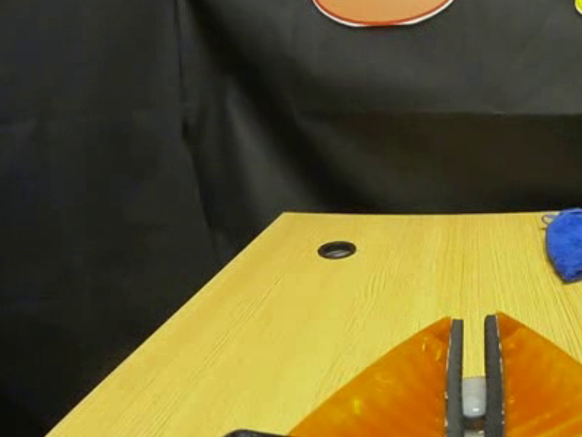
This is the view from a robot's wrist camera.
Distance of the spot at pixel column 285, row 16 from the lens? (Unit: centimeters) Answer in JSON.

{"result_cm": 69.7}

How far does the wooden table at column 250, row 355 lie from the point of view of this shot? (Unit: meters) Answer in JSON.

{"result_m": 0.429}

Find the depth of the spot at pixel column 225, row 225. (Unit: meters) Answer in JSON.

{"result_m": 0.891}

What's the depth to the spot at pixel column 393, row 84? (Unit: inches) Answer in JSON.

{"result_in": 26.0}

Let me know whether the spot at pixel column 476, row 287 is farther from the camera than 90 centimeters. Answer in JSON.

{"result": false}

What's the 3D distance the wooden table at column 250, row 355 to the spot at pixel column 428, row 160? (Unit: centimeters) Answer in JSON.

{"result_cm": 44.1}

